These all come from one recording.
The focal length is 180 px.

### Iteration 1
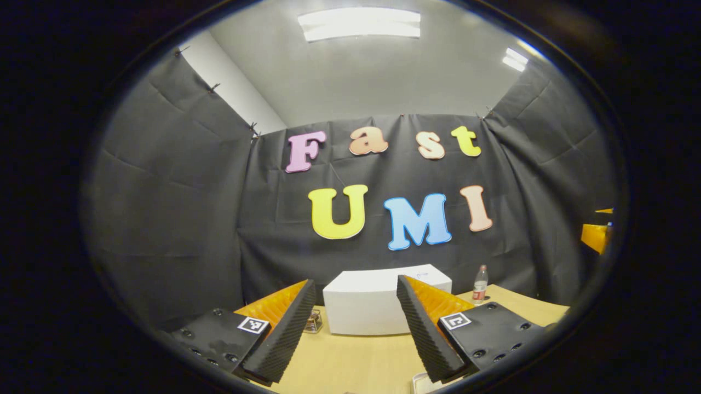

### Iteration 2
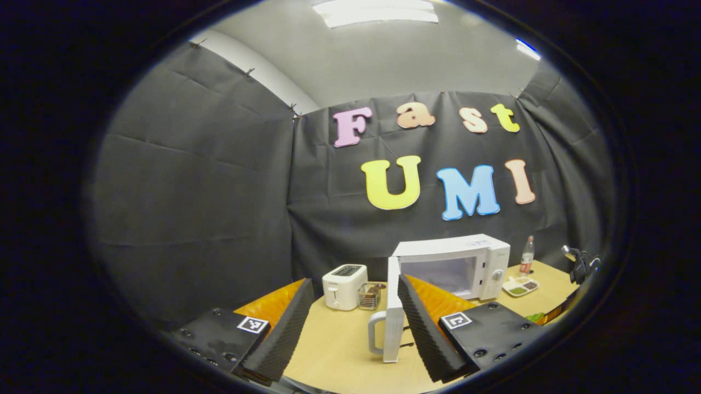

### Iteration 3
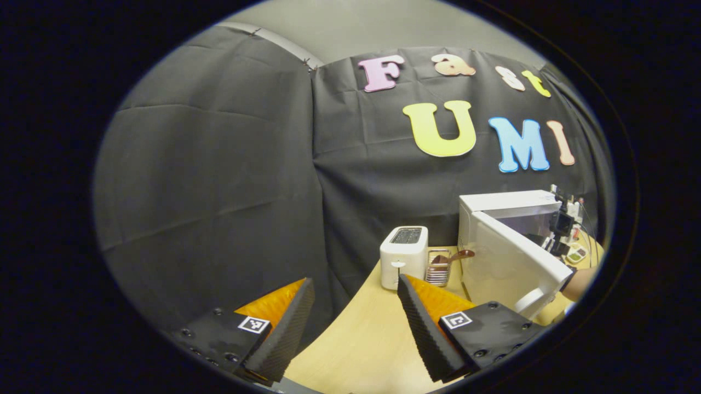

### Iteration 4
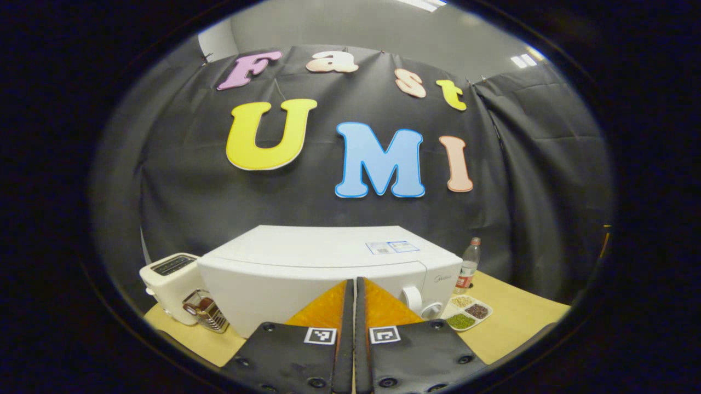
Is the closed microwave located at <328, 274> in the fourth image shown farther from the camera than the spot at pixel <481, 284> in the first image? No.
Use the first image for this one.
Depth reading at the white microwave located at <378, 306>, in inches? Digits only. 19.1
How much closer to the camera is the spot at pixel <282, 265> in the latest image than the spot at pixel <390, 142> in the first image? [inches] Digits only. 36.9
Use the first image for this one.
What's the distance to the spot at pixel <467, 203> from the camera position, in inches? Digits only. 36.1
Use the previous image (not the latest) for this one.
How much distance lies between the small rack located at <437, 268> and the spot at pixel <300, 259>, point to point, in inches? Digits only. 21.8
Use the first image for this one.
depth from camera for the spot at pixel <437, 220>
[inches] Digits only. 35.6
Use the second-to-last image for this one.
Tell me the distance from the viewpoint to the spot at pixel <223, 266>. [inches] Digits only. 16.2
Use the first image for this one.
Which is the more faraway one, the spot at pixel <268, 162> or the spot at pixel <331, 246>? spot at pixel <268, 162>
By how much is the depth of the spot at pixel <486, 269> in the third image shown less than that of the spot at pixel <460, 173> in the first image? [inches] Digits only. 27.9
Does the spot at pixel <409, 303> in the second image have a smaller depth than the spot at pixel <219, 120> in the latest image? Yes.
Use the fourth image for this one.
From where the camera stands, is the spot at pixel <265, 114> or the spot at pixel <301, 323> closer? spot at pixel <301, 323>
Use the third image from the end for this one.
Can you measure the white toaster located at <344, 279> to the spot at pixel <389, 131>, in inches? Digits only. 40.4
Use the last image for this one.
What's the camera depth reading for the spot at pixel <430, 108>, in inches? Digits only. 28.5
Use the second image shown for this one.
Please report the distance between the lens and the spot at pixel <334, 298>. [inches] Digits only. 23.2
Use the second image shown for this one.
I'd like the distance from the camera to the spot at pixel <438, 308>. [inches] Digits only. 3.1
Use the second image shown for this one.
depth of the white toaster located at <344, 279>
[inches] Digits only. 23.6
